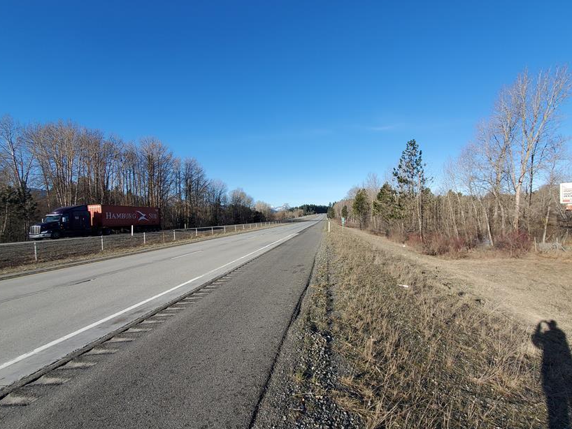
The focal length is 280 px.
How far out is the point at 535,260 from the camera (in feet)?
58.6

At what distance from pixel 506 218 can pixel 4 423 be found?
38822 millimetres

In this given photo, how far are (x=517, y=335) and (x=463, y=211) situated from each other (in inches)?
1502

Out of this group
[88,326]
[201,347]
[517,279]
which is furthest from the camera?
[517,279]

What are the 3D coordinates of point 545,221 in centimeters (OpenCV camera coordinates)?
(2558, 73, 2573)

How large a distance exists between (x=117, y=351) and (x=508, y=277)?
16.6 m

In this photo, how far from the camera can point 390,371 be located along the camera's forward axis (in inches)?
135

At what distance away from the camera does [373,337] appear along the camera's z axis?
4.41 metres

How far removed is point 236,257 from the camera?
49.7ft

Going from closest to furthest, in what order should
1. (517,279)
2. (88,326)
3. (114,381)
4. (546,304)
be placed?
(114,381), (88,326), (546,304), (517,279)

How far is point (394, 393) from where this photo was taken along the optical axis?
298 cm

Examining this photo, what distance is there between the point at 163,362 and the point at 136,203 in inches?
2438

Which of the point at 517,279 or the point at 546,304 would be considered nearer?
the point at 546,304

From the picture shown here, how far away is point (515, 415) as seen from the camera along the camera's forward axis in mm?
2810

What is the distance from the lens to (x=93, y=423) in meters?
2.78

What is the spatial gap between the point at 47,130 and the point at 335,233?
149 ft

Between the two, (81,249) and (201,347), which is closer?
(201,347)

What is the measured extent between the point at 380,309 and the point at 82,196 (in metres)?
55.6

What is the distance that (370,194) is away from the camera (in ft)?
224

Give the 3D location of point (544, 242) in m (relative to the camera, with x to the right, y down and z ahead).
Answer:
(23.02, 2.52, 23.27)

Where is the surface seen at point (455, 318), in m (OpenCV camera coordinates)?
(3.80, 2.33, 5.95)

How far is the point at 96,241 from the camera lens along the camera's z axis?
83.1 ft

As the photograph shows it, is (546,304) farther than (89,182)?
No
